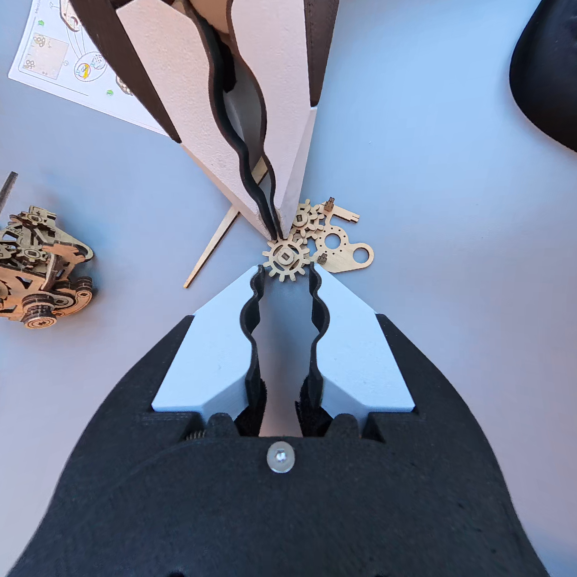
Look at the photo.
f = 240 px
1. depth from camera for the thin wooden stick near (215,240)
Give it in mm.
158 millimeters.
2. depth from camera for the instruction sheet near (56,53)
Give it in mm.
169 millimeters.
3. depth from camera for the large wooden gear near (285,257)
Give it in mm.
155 millimeters.
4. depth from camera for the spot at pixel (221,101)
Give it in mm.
105 millimeters.
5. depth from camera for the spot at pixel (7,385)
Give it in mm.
167 millimeters.
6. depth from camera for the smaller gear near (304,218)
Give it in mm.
153 millimeters.
